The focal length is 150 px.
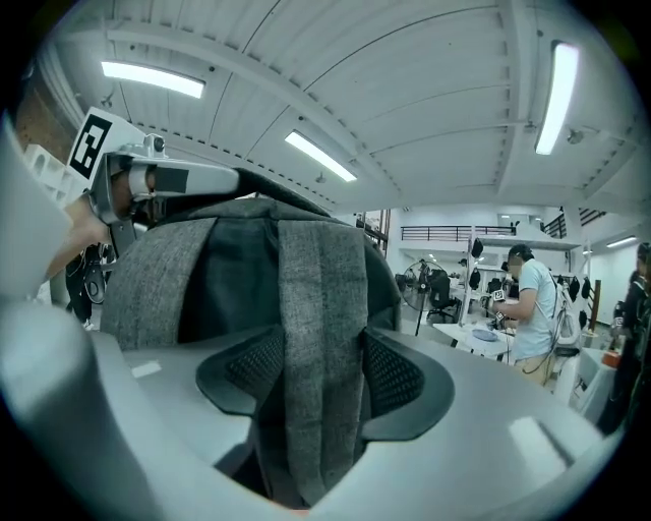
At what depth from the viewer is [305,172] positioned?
2.928 metres

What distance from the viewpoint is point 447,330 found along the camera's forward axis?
1.135 metres

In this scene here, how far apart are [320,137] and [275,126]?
0.673 meters

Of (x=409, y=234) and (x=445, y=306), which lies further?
(x=409, y=234)

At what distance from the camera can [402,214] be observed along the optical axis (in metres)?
7.010

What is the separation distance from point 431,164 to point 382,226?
15.981 feet

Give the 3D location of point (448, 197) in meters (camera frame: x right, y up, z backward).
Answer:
(2.488, 1.151, -2.471)

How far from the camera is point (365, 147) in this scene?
76.62 inches

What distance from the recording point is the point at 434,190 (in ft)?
8.601

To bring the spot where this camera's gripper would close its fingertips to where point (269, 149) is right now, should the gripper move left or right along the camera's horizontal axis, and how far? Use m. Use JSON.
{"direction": "left", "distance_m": 0.928}

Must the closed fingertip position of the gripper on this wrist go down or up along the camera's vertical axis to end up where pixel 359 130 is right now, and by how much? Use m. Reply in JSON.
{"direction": "up", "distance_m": 1.683}

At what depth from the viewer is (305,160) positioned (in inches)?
98.66

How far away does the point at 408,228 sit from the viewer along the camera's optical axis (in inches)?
266.80

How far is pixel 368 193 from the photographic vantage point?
3441mm

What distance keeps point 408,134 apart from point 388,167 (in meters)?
0.790

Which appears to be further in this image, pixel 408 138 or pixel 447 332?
pixel 408 138

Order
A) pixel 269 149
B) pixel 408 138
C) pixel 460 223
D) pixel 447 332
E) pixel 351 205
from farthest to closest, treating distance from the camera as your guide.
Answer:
pixel 460 223
pixel 351 205
pixel 269 149
pixel 408 138
pixel 447 332

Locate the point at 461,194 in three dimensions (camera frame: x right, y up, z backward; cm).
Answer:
(267.4, 117.7, -227.5)

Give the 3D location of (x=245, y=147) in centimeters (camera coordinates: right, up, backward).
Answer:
(-136.4, 189.5, -218.4)

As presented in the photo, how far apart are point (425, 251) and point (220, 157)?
8.088m

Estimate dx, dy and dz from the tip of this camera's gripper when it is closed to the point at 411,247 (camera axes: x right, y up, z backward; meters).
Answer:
(4.183, 0.416, -6.611)

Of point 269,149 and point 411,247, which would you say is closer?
point 269,149

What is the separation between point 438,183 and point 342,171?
1.940 meters

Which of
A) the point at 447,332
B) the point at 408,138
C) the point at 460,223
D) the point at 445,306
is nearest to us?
the point at 447,332

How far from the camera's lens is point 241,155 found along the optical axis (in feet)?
7.942

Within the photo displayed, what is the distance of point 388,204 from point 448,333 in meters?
3.075

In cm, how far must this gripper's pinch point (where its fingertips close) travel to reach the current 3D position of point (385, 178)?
304.2
